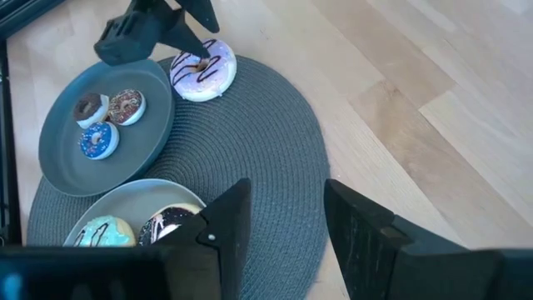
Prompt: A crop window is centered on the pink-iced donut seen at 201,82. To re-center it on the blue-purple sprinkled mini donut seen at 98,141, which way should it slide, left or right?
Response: left

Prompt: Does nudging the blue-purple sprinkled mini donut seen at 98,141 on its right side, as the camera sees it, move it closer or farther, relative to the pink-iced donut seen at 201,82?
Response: farther

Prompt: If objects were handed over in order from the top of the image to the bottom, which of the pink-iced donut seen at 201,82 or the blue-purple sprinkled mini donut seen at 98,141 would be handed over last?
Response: the blue-purple sprinkled mini donut

